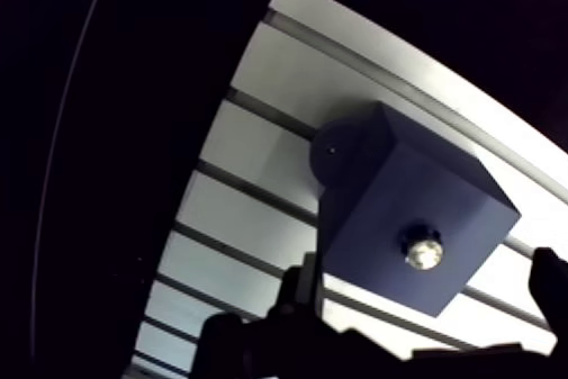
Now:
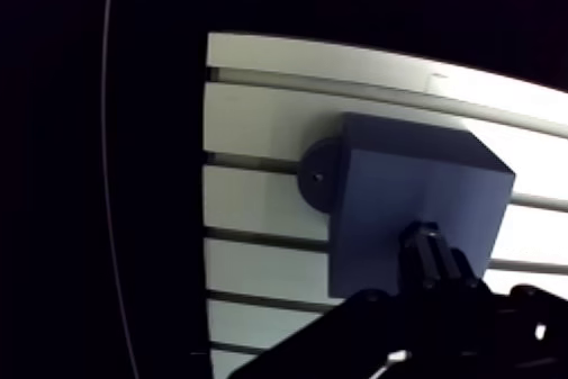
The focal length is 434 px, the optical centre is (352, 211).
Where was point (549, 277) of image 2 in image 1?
[492, 310]
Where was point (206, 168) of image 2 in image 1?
[225, 102]
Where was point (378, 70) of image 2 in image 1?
[424, 75]
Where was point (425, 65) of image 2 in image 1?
[462, 85]
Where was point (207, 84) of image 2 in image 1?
[260, 24]
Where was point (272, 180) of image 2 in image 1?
[285, 138]
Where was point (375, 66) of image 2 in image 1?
[422, 70]
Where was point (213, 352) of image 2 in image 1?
[155, 283]
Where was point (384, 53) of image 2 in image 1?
[435, 62]
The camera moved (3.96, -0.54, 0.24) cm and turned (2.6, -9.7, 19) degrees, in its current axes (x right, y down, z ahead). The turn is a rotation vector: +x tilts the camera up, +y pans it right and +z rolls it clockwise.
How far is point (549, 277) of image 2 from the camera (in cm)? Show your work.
Match in image 1: (492, 310)
Lens distortion: too large to triangulate
Depth by eye ~ 29.3 cm
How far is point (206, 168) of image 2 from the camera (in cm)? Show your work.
Match in image 1: (225, 102)
Lens distortion: too large to triangulate
Depth by eye ~ 24.7 cm
